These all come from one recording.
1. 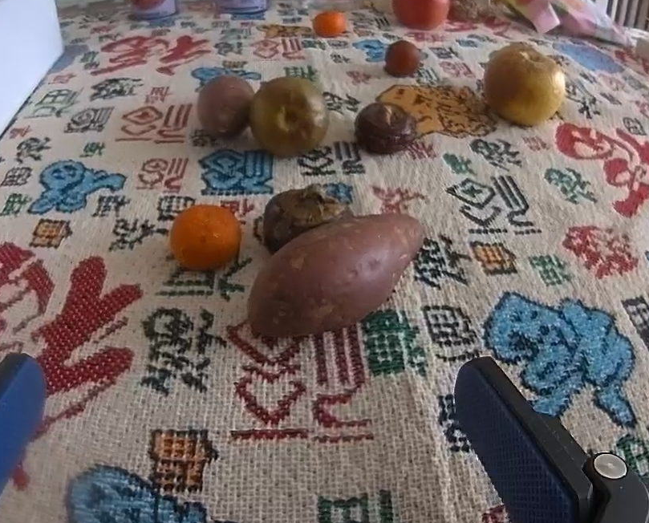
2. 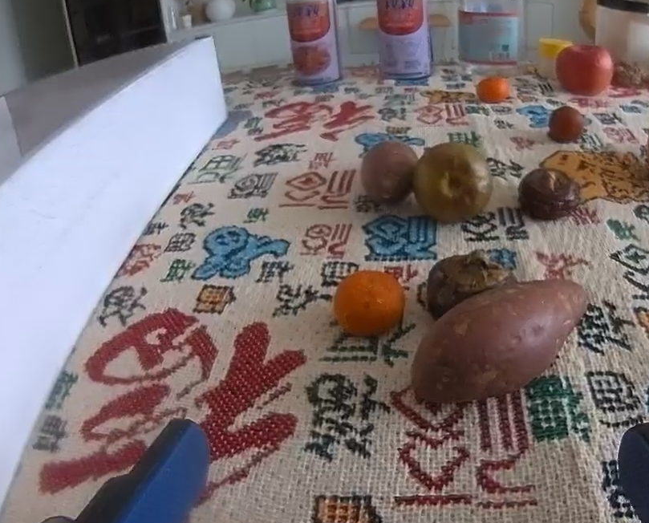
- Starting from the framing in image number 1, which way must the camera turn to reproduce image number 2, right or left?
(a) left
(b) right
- a
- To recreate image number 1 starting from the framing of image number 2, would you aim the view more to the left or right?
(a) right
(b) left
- a
